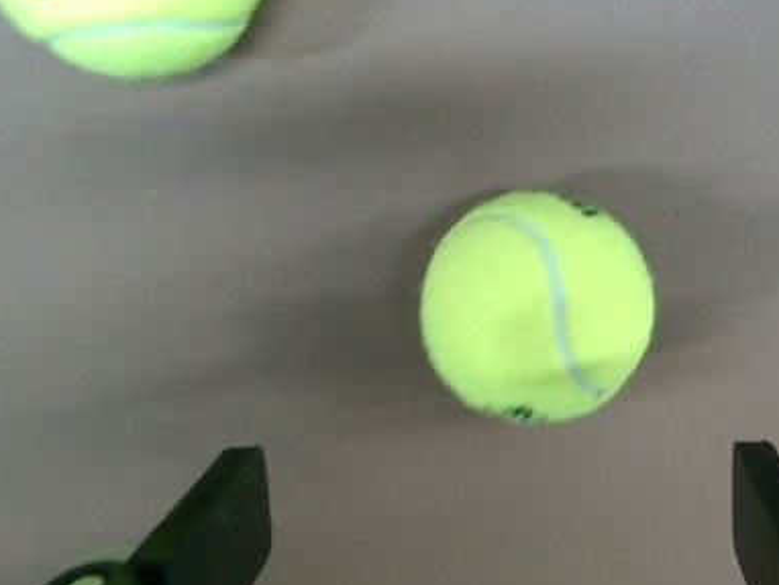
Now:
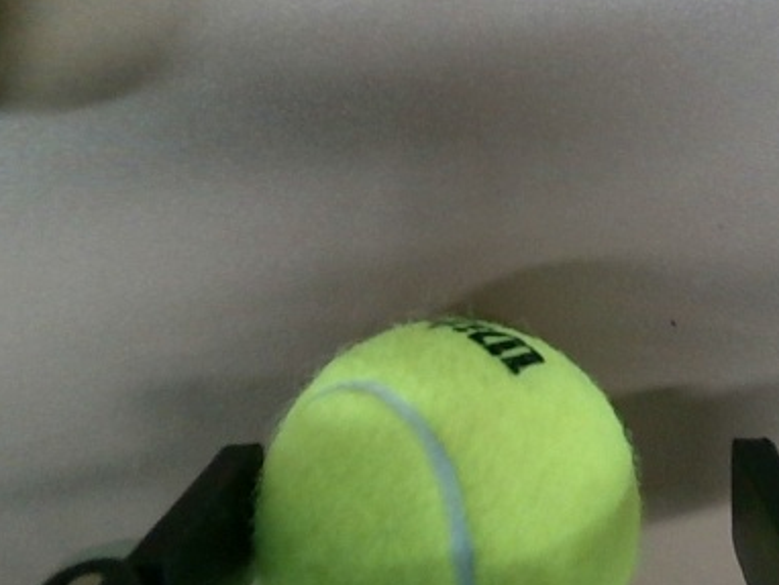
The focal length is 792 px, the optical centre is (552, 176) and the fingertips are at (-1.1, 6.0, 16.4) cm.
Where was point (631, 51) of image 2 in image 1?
[657, 33]
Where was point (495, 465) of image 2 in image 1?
[576, 259]
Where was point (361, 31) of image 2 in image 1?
[487, 13]
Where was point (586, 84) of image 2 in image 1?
[627, 53]
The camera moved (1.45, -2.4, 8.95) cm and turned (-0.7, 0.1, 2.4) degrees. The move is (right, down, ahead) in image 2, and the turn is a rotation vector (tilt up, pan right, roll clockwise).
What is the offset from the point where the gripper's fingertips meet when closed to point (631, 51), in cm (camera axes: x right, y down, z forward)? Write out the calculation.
Match in image 1: (657, 33)
Lens distortion: small
Corrected for the turn = (657, 33) rotated by (0.7, -0.1, -2.4) degrees = (650, 19)
Shift in y = 19 - 51 = -32 px
Pixels from centre = 19 - 176 = -157 px
Depth = (focal length * move down - pixels from centre * move ahead) / shift = (792 * (-2.4) - (-157) * 8.95) / (-32) = (-1900.8 - (-1405.15)) / (-32) = -495.65 / (-32) = 15.5 cm
Right of the camera = (x - centre x) * depth / focal length = (631 - 552) * 15.5 / 792 = 1.5 cm
Down from the camera = (y - centre y) * depth / focal length = (51 - 176) * 15.5 / 792 = -2.4 cm
Offset = (right, down, depth) - fingertips = (1.5, -2.4, 15.5) - (-1.1, 6.0, 16.4) = (2.6, -8.4, -0.9) cm
Between the fingers? no
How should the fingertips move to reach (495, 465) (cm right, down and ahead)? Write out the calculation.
Match in image 1: (576, 259)
Lens distortion: small
Corrected for the turn = (576, 259) rotated by (0.7, -0.1, -2.4) degrees = (578, 248)
Shift in y = 248 - 465 = -217 px
Pixels from centre = 248 - 176 = 72 px
Depth = (focal length * move down - pixels from centre * move ahead) / shift = (792 * (-2.4) - 72 * 8.95) / (-217) = (-1900.8 - 644.4) / (-217) = -2545.2 / (-217) = 11.7 cm
Right of the camera = (x - centre x) * depth / focal length = (495 - 552) * 11.7 / 792 = -0.8 cm
Down from the camera = (y - centre y) * depth / focal length = (465 - 176) * 11.7 / 792 = 4.3 cm
Offset = (right, down, depth) - fingertips = (-0.8, 4.3, 11.7) - (-1.1, 6.0, 16.4) = (0.3, -1.7, -4.7) cm
Between the fingers? no
